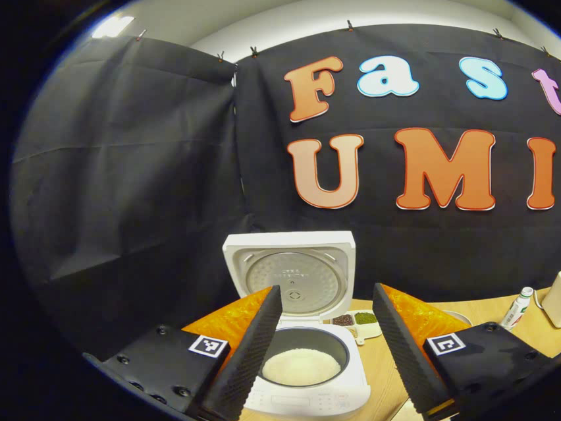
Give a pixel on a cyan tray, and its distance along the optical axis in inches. no cyan tray in this image
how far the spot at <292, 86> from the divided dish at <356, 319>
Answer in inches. 43.1 inches
